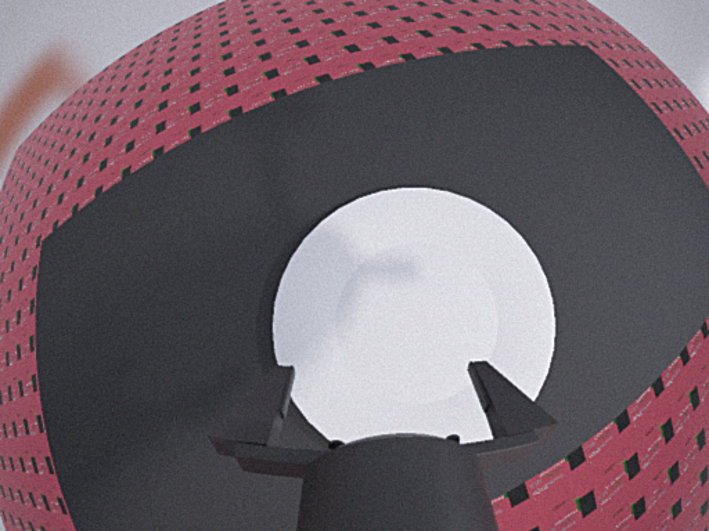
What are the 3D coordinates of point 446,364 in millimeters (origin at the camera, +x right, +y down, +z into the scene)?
(77, 83, 240)

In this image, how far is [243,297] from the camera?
282 mm

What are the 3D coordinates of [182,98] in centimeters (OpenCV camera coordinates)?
(-134.3, -130.0, 188.5)

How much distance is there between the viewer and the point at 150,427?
9.58 inches

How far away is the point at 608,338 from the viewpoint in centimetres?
22.8

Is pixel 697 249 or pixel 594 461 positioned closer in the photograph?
pixel 697 249

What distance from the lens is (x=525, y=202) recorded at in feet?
0.937

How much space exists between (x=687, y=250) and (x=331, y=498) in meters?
0.500

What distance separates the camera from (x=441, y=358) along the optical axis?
24.2 cm

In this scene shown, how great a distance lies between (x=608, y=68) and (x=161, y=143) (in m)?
2.338

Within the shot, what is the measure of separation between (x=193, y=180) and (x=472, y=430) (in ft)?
1.331

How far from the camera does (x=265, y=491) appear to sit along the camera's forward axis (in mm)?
217

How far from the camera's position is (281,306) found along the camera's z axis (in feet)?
0.851

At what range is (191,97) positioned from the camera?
1.867 metres

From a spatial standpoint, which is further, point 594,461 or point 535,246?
point 594,461

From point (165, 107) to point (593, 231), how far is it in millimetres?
2685

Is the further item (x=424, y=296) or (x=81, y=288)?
(x=81, y=288)

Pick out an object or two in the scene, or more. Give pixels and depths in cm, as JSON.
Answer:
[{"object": "plate", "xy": [410, 315], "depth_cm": 25.7}]
